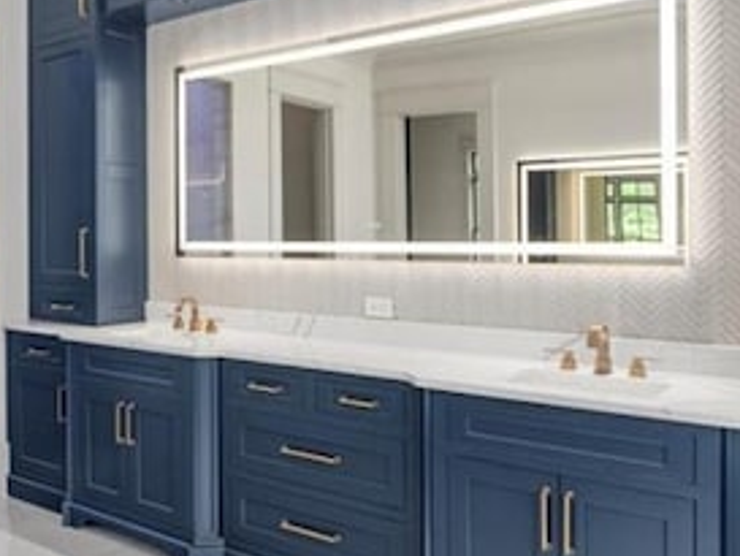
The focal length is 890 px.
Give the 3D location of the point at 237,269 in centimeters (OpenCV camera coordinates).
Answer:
(-64, -4, 416)

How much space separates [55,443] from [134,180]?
4.46ft

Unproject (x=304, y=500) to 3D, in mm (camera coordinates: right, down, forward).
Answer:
(-257, 819, 3348)

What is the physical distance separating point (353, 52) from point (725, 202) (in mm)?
1534

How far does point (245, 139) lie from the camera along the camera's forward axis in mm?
4123

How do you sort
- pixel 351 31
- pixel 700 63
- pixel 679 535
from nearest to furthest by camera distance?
pixel 679 535 < pixel 700 63 < pixel 351 31

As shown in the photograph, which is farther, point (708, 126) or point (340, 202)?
point (340, 202)

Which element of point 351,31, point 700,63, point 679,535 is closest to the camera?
point 679,535

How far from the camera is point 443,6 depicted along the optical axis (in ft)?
11.7

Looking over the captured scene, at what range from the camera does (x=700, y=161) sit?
3.08 meters

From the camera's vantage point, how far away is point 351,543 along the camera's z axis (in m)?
3.23

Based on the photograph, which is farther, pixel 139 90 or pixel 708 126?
pixel 139 90

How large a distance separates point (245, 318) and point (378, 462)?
1224mm

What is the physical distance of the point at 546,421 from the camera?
2.77 meters

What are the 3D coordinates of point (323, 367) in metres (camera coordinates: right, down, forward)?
(-0.18, 0.32, 3.23)

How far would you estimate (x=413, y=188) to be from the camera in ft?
12.0

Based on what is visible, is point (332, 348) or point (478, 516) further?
point (332, 348)

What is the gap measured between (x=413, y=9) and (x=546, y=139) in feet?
2.54

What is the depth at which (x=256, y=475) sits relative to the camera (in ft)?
11.4

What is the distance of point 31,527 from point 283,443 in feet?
4.89

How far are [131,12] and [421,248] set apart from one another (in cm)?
183

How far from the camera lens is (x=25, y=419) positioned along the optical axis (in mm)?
4281

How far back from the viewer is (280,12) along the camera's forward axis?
399 centimetres
